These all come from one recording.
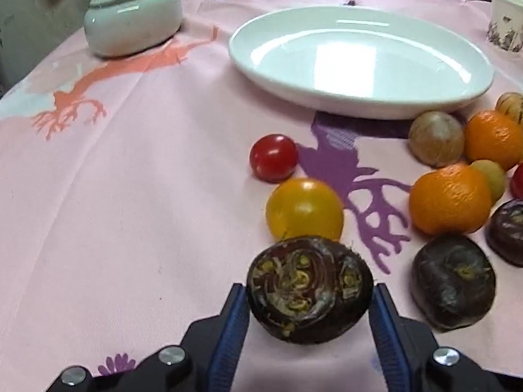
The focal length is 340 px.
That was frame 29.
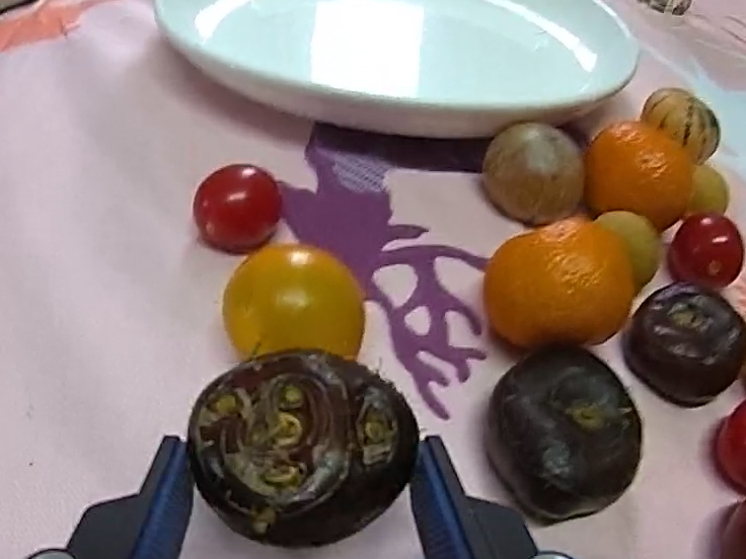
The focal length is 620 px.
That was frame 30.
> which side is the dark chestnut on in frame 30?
right
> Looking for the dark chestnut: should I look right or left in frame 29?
right
